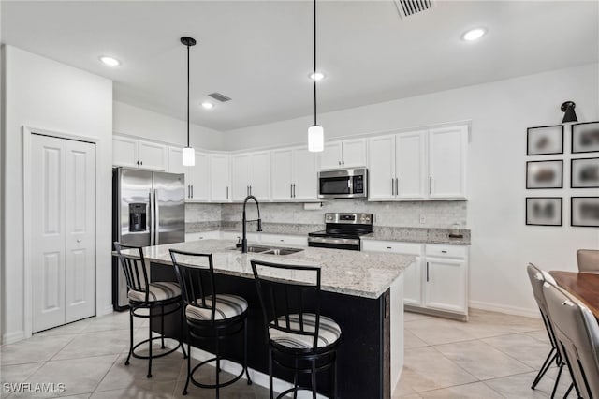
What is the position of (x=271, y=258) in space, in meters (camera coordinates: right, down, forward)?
(-0.22, 0.47, 2.38)

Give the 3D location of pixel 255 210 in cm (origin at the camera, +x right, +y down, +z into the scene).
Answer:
(-85, 21, 570)

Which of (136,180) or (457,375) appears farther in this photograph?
(136,180)

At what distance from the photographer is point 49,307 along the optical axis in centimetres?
313

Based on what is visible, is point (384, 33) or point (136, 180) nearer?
point (384, 33)

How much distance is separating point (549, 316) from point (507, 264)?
2.44 metres

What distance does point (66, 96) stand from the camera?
10.8 ft

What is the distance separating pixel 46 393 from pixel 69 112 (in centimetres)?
275

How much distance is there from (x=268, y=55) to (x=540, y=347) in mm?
3841

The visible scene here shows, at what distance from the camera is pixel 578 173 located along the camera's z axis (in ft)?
10.8

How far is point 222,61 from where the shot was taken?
316 centimetres

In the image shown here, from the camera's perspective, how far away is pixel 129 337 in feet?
9.82

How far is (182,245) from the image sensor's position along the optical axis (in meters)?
3.08

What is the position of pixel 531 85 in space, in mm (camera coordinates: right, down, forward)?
(2753, -1352, 3525)

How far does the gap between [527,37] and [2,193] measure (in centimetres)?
513

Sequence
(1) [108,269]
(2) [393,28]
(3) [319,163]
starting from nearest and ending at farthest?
1. (2) [393,28]
2. (1) [108,269]
3. (3) [319,163]

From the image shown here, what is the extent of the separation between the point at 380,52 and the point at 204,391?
10.9ft

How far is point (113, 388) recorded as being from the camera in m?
2.16

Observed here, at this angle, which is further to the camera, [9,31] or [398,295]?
[9,31]

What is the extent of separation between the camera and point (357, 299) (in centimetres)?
180

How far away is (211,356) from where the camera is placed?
2496 millimetres

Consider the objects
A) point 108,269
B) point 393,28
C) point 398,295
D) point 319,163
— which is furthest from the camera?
point 319,163

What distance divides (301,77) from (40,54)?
275 centimetres
